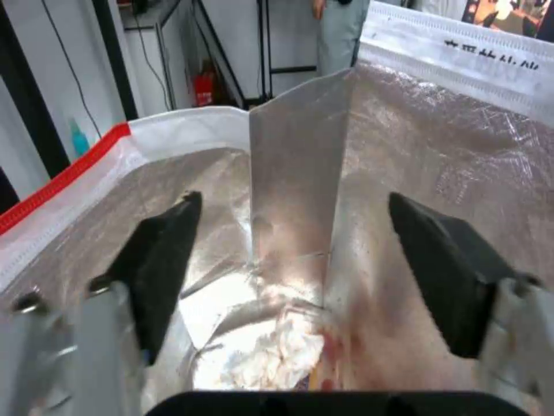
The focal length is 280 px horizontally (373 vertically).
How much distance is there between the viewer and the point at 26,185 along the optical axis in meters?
0.76

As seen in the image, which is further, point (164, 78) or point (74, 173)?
point (164, 78)

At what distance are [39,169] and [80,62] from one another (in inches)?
15.63

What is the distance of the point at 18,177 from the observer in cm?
73.9

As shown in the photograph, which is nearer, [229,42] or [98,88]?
[98,88]

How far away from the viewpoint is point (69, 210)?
18.3cm

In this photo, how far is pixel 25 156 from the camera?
0.76 meters

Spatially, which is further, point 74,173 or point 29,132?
point 29,132

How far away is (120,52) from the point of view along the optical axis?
3.795ft

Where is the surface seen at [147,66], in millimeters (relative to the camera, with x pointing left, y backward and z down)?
(705, -1514, -583)

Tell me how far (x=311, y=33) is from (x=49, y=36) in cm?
216.4

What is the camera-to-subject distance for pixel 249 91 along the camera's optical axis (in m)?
2.90

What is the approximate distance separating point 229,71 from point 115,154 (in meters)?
2.60

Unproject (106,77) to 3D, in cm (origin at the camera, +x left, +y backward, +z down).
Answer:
(73.3, -119.4, -42.7)

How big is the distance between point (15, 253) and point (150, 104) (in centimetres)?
159.1

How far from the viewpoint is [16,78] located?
0.64m

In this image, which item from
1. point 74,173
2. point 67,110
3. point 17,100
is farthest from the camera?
point 67,110

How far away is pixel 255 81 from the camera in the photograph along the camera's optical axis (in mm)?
2844

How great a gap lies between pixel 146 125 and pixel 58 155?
2.369ft

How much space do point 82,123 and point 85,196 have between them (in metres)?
1.01

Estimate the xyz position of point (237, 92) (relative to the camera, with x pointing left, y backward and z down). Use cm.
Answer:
(37.9, -268.5, -84.4)

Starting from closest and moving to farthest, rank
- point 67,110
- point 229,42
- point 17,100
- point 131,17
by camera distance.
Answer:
point 17,100 → point 67,110 → point 131,17 → point 229,42

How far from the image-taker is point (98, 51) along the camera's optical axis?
1.14 metres
